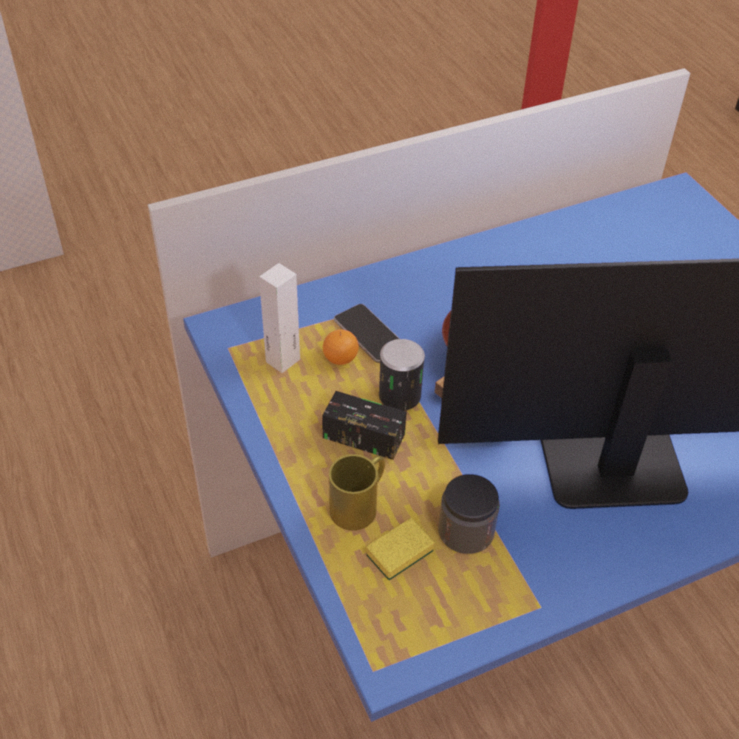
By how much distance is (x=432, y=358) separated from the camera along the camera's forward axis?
186.8cm

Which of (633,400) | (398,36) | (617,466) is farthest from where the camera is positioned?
(398,36)

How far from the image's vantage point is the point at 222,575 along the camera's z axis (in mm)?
2614

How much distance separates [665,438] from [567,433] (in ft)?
0.70

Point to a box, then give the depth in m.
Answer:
[280, 317], 1.738 m

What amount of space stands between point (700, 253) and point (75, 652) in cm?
168.8

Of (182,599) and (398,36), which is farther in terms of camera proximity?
(398,36)

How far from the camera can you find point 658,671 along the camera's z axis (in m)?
2.46

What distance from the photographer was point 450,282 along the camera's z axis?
200.7 centimetres

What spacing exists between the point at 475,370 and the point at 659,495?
0.40 metres

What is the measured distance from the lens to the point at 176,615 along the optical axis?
8.317 ft

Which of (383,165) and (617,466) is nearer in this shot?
(617,466)

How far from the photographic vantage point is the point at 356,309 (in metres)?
1.94

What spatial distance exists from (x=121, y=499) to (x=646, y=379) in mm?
1688

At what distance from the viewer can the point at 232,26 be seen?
448.3 cm

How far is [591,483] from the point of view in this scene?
166.9 cm

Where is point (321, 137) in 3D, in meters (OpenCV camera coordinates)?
(-0.184, -0.885, 3.928)

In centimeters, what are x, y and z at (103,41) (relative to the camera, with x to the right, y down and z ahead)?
(-113.0, -139.1, 437.5)

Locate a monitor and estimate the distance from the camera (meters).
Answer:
[595,369], 1.525 meters
